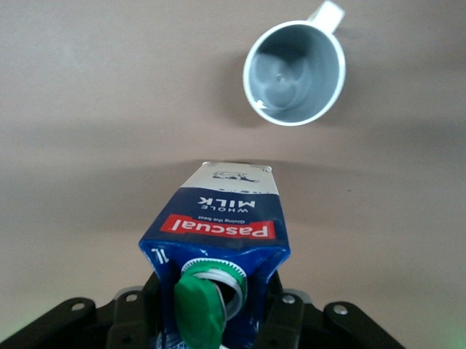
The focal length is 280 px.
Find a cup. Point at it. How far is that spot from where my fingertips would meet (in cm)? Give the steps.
Where the fingertips would meet: at (217, 284), depth ≈ 16.4 cm
Cup: at (295, 71), depth ≈ 31.7 cm
Ahead = object depth − fingertip depth = 31.7 − 16.4 = 15.3 cm
Right of the fingertips ≈ 7.8 cm
Down from the fingertips ≈ -18.2 cm
Straight-line distance = √(ahead² + right² + down²) = √(15.3² + 7.8² + (-18.2)²) = 25.0 cm
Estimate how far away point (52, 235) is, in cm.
39.5
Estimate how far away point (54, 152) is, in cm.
35.6
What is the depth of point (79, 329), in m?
0.101
